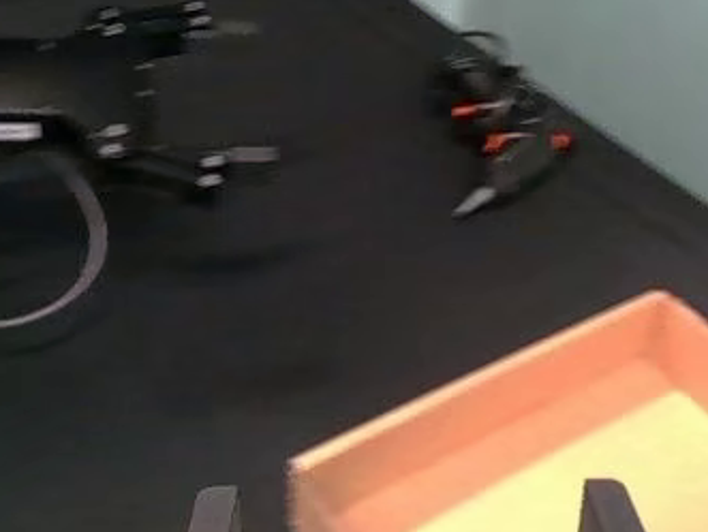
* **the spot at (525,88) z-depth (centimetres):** 53
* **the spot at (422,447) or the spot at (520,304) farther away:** spot at (520,304)
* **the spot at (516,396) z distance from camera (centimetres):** 37
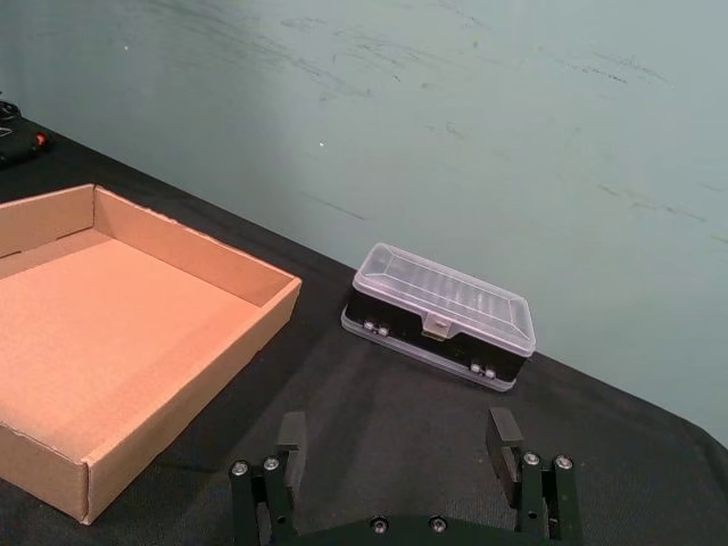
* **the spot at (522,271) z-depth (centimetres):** 68
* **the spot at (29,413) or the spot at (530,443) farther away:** spot at (530,443)
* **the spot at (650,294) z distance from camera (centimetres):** 63
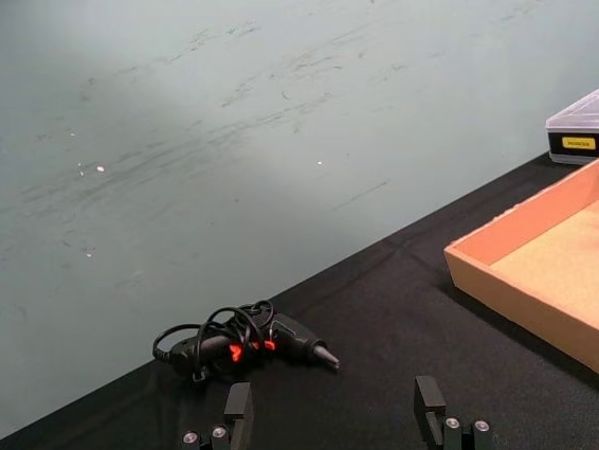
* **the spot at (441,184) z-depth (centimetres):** 80
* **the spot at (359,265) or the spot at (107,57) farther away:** spot at (107,57)
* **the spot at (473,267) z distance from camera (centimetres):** 31
